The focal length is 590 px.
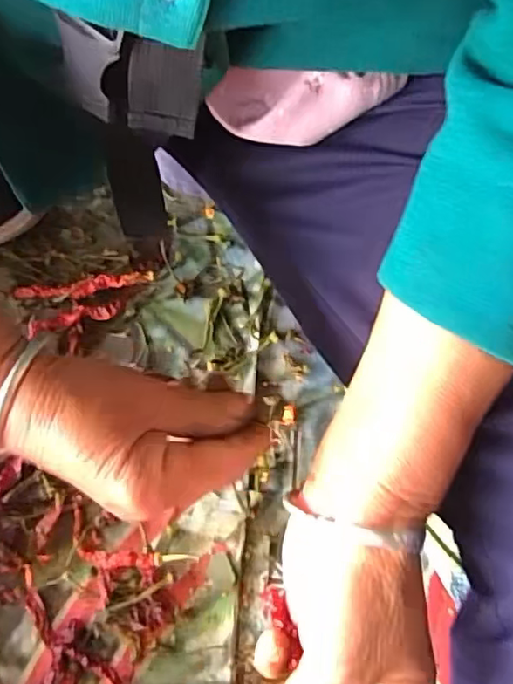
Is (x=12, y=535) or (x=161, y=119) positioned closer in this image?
(x=161, y=119)

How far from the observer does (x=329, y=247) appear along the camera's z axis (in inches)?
12.91

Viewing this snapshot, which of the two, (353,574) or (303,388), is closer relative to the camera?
(353,574)

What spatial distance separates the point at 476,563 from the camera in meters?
0.26

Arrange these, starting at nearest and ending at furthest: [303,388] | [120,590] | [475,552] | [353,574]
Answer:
[353,574] → [475,552] → [120,590] → [303,388]

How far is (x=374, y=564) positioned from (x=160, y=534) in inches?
8.71

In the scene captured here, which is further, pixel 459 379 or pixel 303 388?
pixel 303 388

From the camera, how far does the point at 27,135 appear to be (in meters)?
0.33

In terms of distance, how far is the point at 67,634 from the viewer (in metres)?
0.38

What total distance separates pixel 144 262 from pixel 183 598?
0.880 ft

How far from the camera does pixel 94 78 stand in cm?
26.7

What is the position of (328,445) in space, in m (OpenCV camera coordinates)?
(0.032, 0.046, 0.266)

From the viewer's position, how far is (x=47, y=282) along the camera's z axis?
0.50 metres

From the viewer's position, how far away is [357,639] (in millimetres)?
227

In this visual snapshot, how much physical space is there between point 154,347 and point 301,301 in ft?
0.60

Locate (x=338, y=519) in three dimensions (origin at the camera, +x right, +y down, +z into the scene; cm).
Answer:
(3.3, 7.2, 24.1)

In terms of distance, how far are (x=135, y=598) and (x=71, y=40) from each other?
327 millimetres

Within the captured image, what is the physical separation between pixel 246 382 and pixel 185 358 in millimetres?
54

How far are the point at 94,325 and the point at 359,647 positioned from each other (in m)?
0.33

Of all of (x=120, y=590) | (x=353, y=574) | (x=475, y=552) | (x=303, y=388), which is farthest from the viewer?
(x=303, y=388)

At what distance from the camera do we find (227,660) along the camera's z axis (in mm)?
379

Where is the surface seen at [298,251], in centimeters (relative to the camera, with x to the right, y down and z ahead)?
(2.4, -5.1, 33.6)

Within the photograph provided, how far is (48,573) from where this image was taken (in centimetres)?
40.8
